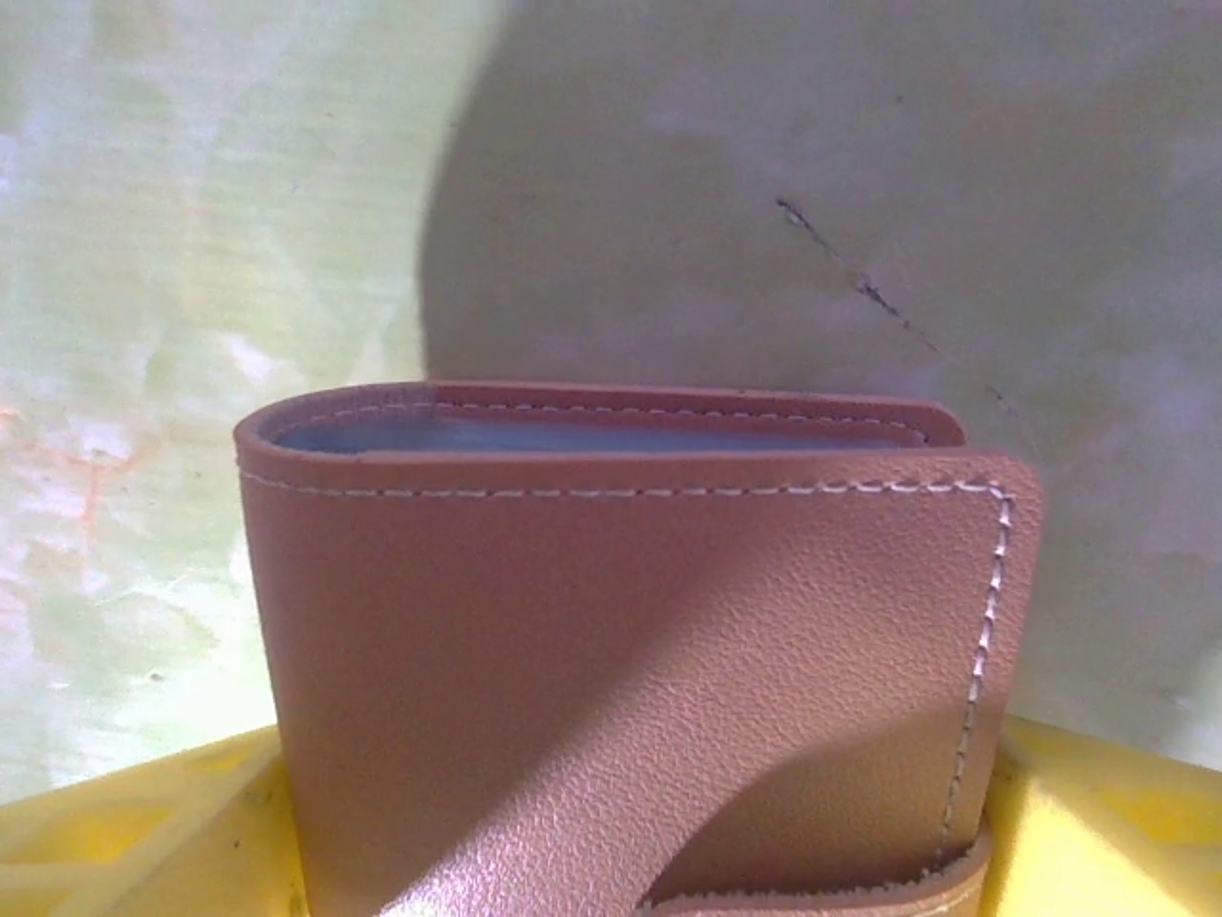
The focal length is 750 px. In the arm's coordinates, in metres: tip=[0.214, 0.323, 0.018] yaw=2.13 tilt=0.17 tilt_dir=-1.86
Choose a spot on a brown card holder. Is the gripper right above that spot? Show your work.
Brown card holder: pixel (621, 650)
Going straight down, the gripper lands at: (630, 751)
Offset right in the image ≈ 0.002 m
Offset up in the image ≈ 0.028 m
Image right, in the arm's axes = (cos(yaw), sin(yaw)) = (cos(2.13), sin(2.13)) = (-0.531, 0.848)
Image up, in the arm's axes = (-sin(yaw), cos(yaw)) = (-0.848, -0.531)
Move = offset right × image right + offset up × image up = 0.002 × (-0.531, 0.848) + 0.028 × (-0.848, -0.531) = (-0.025, -0.013) m
Goal = tip + move = (0.214, 0.323) + (-0.025, -0.013) = (0.189, 0.310) m
Distance to move = √((-0.025)² + (-0.013)²) = 0.028 m
Lined up (within 0.02 m)? 0.028 ≥ 0.02, so no
